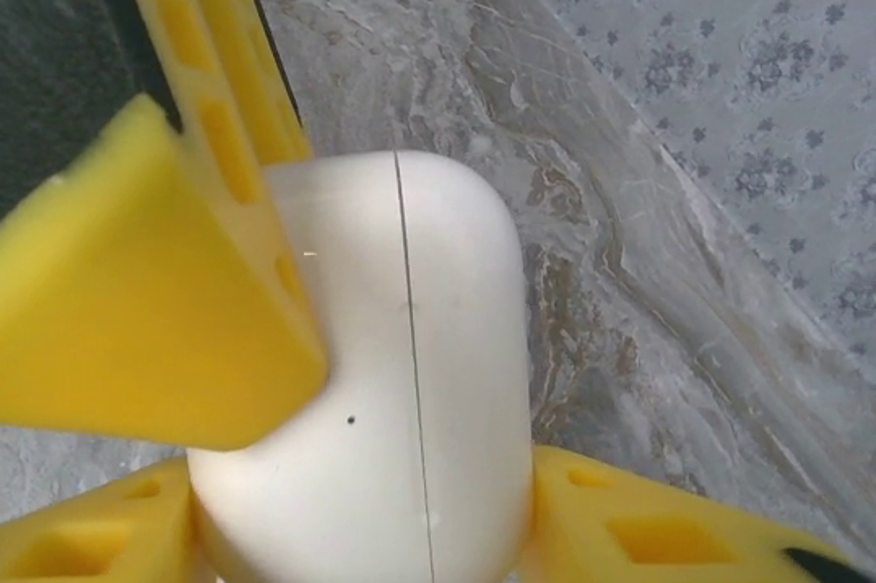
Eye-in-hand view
[request] From the jaws, how far left or right is the white charging case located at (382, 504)? Give it in millimeters. Count right as positive.
[reply] 2
